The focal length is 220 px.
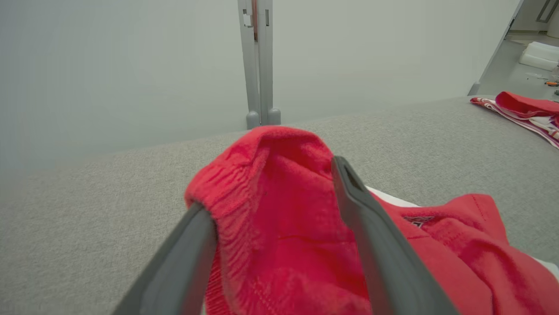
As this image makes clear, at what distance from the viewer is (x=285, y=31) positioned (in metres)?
0.526

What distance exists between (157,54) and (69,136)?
30.4 cm

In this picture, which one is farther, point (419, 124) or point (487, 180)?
point (419, 124)

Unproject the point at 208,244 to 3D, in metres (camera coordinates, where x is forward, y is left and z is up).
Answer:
(0.072, 0.024, -0.029)

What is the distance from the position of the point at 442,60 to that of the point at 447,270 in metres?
0.892

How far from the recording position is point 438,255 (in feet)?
0.430

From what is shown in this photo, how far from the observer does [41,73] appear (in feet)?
1.360

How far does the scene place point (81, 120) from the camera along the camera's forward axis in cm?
49.6

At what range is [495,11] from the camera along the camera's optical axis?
2.233ft

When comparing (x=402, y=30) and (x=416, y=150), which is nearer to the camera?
(x=416, y=150)

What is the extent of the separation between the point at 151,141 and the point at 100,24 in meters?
0.286

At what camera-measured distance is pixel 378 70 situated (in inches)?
26.90

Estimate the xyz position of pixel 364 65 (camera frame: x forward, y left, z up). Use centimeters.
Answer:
(65.4, -26.3, 28.6)

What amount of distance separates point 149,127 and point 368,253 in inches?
24.73

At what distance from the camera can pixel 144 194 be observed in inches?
8.99

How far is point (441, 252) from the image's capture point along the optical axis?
133 mm

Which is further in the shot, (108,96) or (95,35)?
(108,96)
